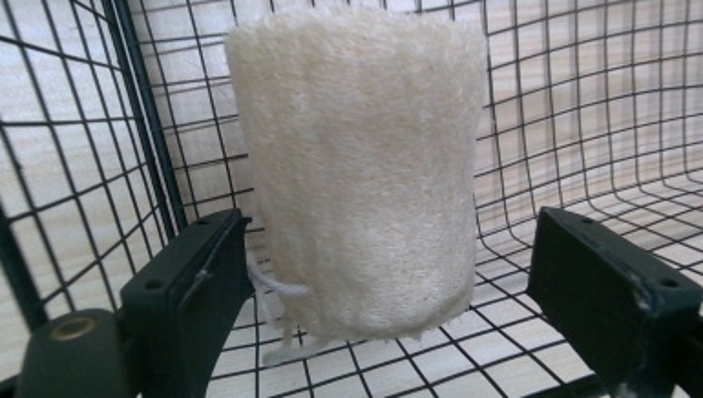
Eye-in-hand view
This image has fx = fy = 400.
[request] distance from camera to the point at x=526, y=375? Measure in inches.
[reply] 7in.
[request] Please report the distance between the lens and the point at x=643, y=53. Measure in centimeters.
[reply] 17cm.
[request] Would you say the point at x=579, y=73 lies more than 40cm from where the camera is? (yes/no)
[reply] No.
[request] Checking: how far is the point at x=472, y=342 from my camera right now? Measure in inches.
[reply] 7in.
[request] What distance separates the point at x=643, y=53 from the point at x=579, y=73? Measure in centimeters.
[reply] 3cm.
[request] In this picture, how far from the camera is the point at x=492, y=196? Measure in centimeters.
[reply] 16cm.
